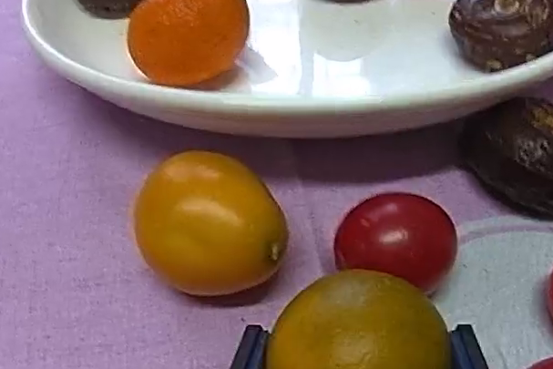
Which direction, right or left, gets the yellow-green citrus fruit located at (358,359) over to the brown wrinkled fruit located at (531,157)?
right

Judging by the photo, is the yellow fruit located at (208,222) more to the left or more to the right than the yellow-green citrus fruit located at (358,359)?
left

Quick one: in the image, is the yellow-green citrus fruit located at (358,359) right of the white plate located at (274,102) or left of it?
right

To put the yellow-green citrus fruit located at (358,359) at the brown wrinkled fruit located at (531,157), which way in the frame must it move? Answer with up or down.
up

On screen, is the yellow-green citrus fruit located at (358,359) positioned down or up compared with the yellow fruit located at (208,222)?
down

